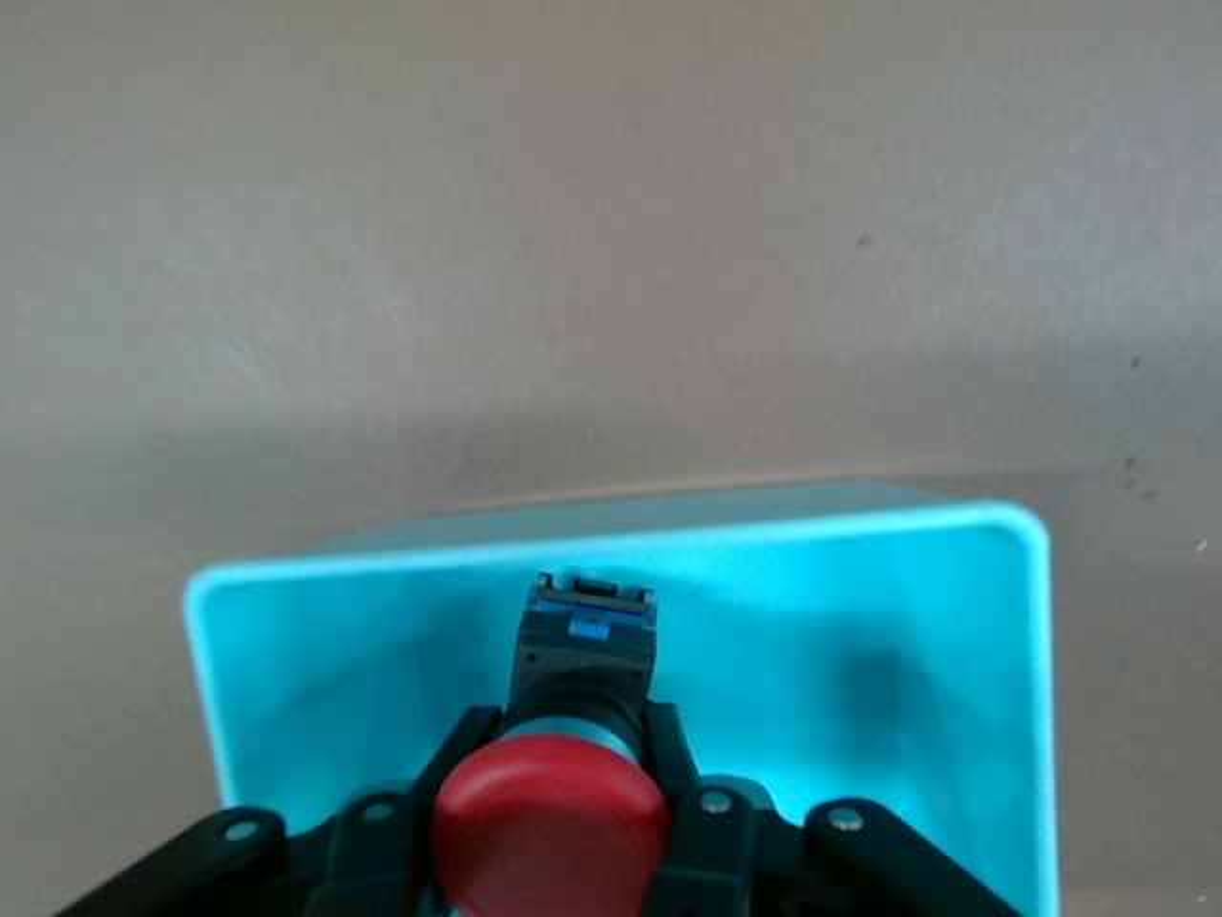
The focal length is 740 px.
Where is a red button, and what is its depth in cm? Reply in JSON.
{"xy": [548, 822], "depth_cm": 10.8}
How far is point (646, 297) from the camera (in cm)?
17.9
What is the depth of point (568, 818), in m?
0.108
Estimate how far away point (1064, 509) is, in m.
0.175
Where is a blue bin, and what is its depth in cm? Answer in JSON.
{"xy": [854, 631], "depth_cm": 18.2}
